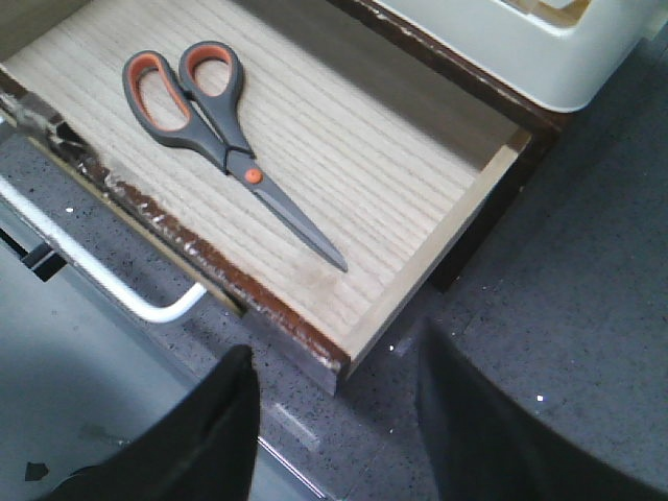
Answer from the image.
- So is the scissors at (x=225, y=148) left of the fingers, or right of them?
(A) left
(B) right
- A
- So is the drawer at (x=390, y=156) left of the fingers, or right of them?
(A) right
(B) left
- A
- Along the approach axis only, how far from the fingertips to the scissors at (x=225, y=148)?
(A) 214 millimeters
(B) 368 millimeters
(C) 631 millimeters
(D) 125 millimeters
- A
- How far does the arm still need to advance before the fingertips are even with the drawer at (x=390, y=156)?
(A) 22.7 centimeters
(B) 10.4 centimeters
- A
